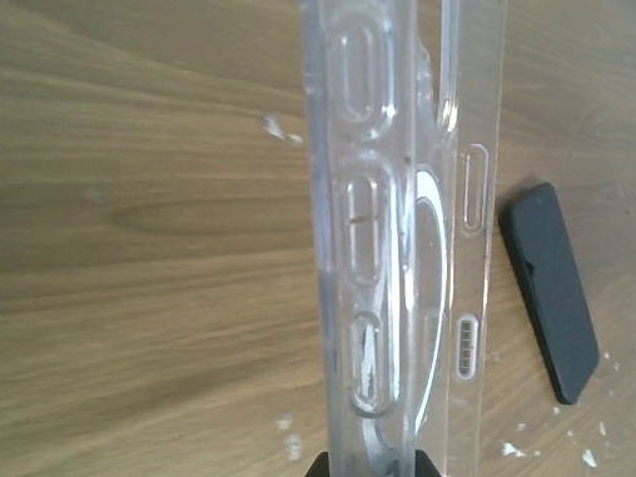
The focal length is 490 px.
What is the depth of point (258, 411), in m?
0.177
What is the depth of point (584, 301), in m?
0.366
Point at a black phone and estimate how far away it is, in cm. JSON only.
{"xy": [532, 224], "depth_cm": 31.8}
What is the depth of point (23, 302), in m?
0.131
